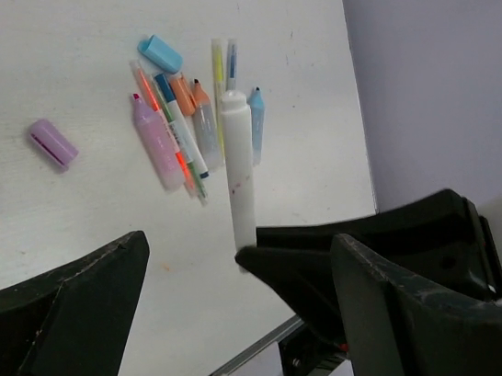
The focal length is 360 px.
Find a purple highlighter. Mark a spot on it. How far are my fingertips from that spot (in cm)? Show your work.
Where the fingertips would meet: pixel (237, 240), depth ≈ 14.9 cm
Purple highlighter: pixel (43, 134), depth ≈ 29.4 cm
Forward = object depth - fingertip depth = 29.4 - 14.9 = 14.5 cm
Right of the fingertips ≈ -16.5 cm
Down from the fingertips ≈ -7.1 cm
Straight-line distance = √(forward² + right² + down²) = √(14.5² + (-16.5)² + (-7.1)²) = 23.1 cm
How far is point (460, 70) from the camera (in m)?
0.594
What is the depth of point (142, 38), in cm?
37.5
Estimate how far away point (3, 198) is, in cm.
28.9
